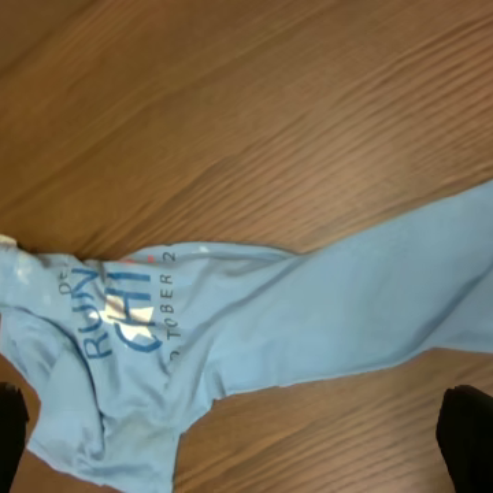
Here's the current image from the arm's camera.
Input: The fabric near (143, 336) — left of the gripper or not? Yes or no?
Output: yes
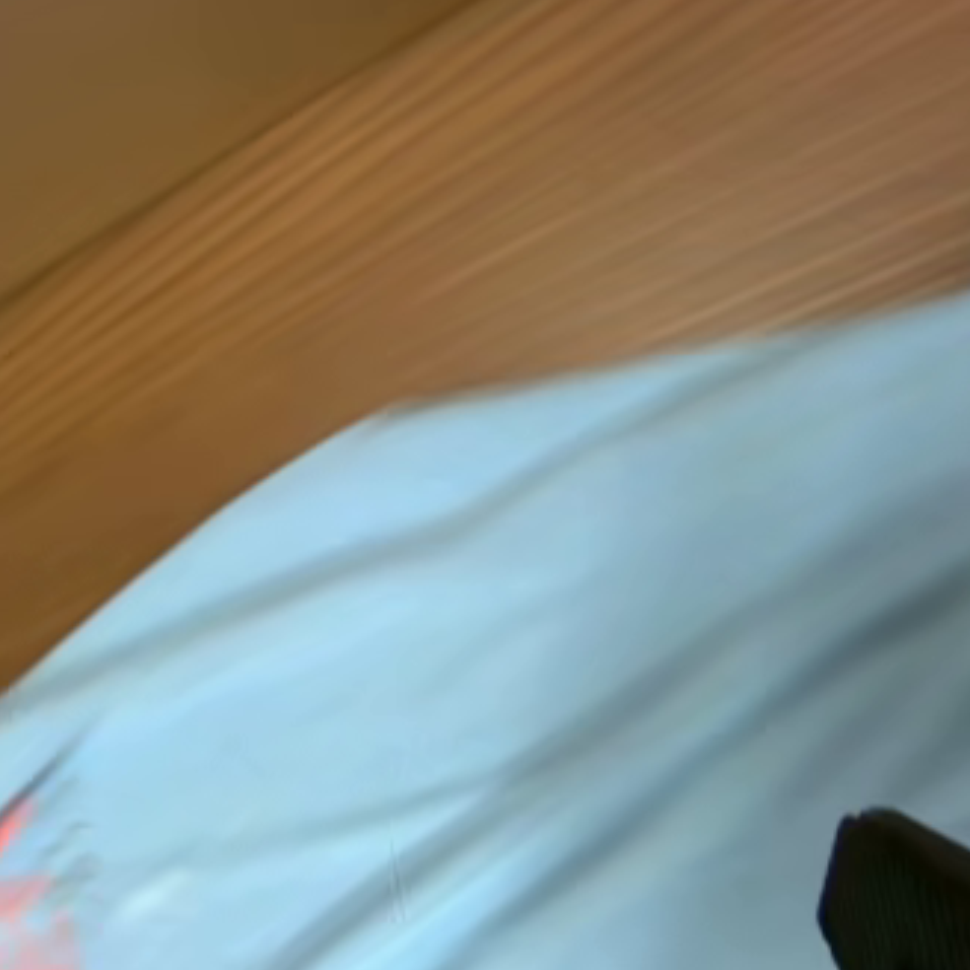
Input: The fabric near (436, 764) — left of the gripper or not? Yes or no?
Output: no
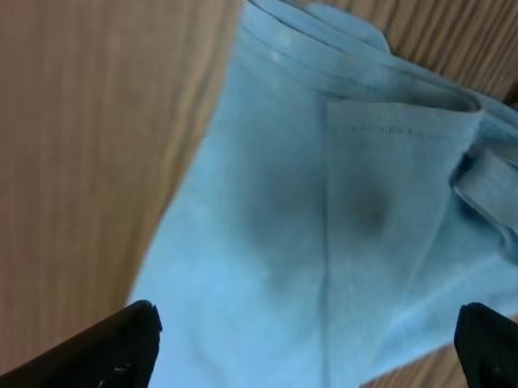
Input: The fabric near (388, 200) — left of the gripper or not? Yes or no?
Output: no
